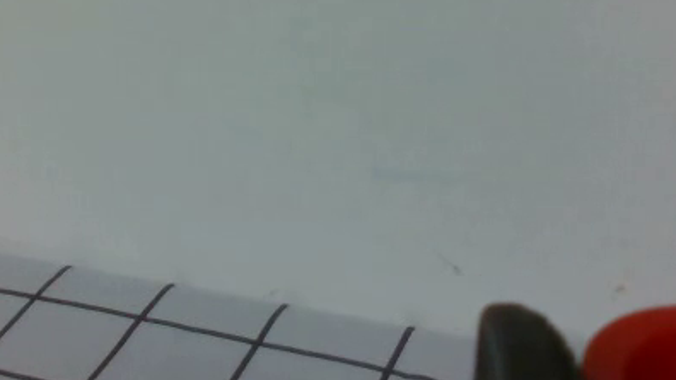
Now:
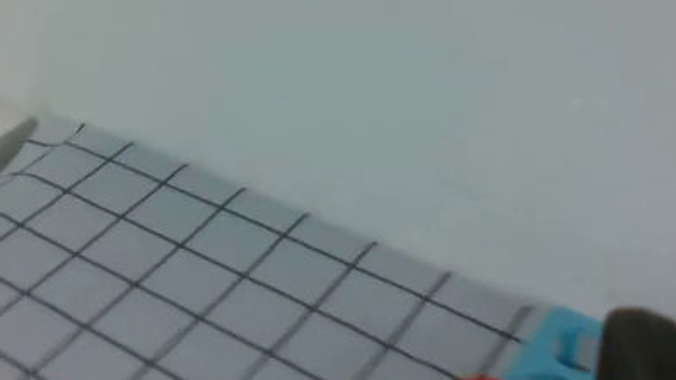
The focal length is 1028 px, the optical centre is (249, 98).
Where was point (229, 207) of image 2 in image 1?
[46, 294]
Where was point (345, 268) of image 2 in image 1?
[245, 348]
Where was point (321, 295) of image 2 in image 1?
out of view
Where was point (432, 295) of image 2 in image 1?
[391, 363]
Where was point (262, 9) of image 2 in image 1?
out of view
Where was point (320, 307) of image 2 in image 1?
out of view
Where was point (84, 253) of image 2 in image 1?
out of view
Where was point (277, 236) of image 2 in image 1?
[128, 321]
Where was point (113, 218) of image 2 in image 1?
out of view
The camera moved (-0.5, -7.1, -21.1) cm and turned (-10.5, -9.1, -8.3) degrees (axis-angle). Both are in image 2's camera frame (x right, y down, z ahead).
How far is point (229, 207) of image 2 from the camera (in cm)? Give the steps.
In image 1: (46, 294)
Lens distortion: small
Without the rotation = (46, 294) rotated by (10.5, 9.1, 8.3) degrees = (202, 83)
Shift in y = 83 - 207 = -124 px
Pixels from centre = 83 - 98 = -15 px
Depth = (focal length * move down - pixels from centre * move ahead) / shift = (1028 * (-7.1) - (-15) * (-21.1)) / (-124) = (-7298.8 - 316.5) / (-124) = -7615.3 / (-124) = 61.4 cm
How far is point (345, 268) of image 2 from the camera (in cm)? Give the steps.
In image 1: (245, 348)
Lens distortion: small
Without the rotation = (245, 348) rotated by (10.5, 9.1, 8.3) degrees = (385, 165)
Shift in y = 165 - 268 = -103 px
Pixels from centre = 165 - 98 = 67 px
Depth = (focal length * move down - pixels from centre * move ahead) / shift = (1028 * (-7.1) - 67 * (-21.1)) / (-103) = (-7298.8 - (-1413.7)) / (-103) = -5885.1 / (-103) = 57.1 cm
